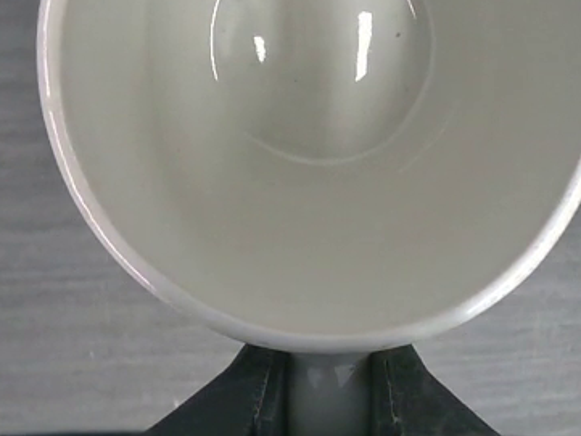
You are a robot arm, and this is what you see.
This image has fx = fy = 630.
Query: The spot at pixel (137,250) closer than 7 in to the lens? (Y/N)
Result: Y
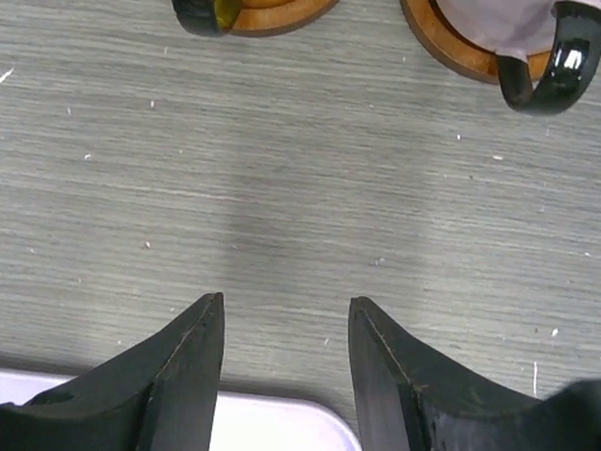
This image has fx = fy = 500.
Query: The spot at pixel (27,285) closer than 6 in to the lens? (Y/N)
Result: N
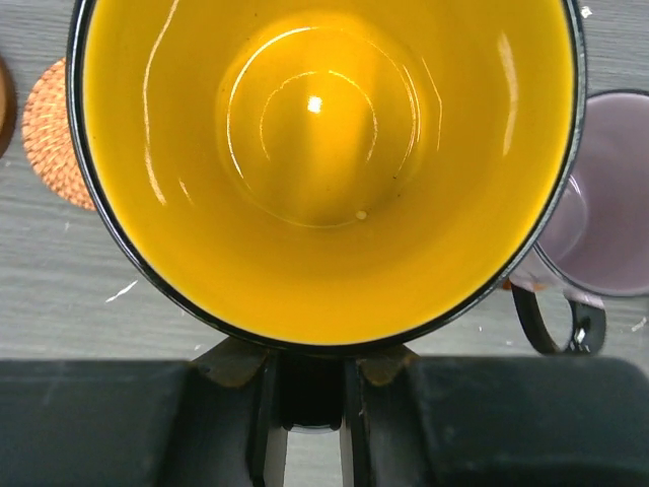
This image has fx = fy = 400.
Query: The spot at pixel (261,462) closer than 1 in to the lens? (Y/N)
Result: N
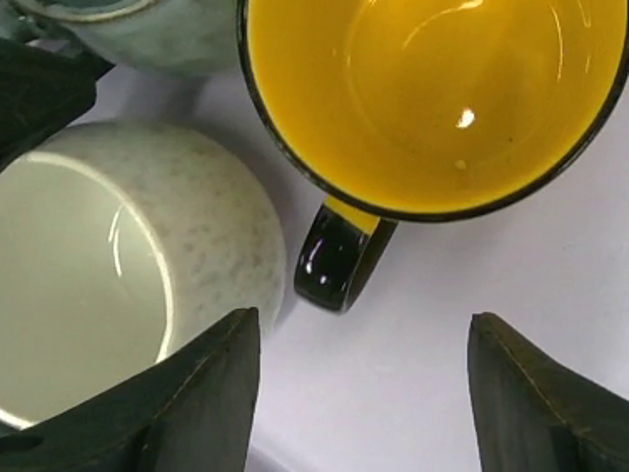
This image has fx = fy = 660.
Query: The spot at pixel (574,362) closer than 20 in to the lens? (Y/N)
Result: Y
